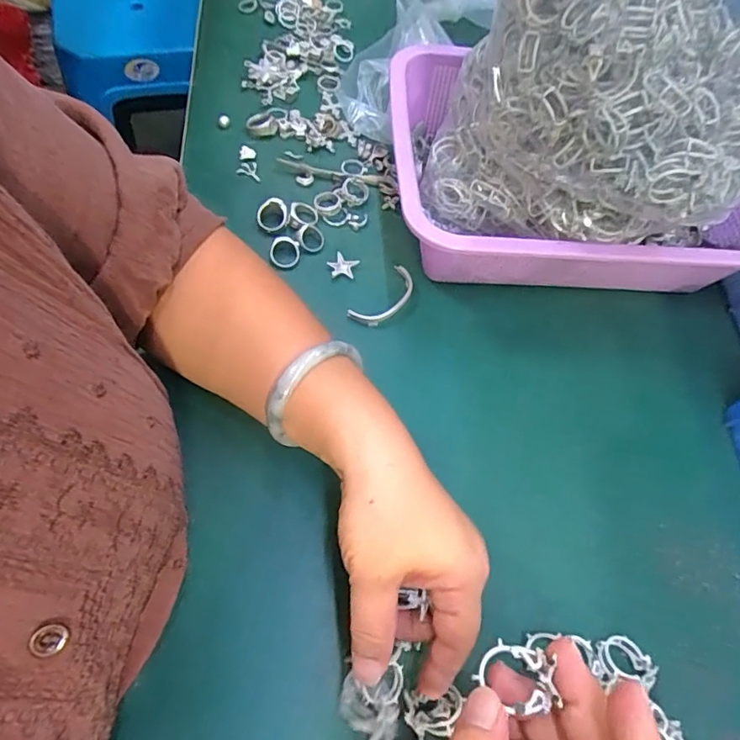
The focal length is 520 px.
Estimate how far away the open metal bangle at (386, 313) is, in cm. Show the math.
Edges: (356, 322), (409, 273)
Real span ≈ 5.7 cm
Apparent span = √((409 - 356)² + (322 - 273)²) = 72 px
Depth = focal length · real span / apparent span = 520 · 5.7 / 72 = 41.2 cm
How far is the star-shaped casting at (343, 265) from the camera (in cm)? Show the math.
Edges: (326, 263), (353, 276)
Real span ≈ 2.4 cm
Apparent span = √((353 - 326)² + (276 - 263)²) = 30 px
Depth = focal length · real span / apparent span = 520 · 2.4 / 30 = 41.6 cm
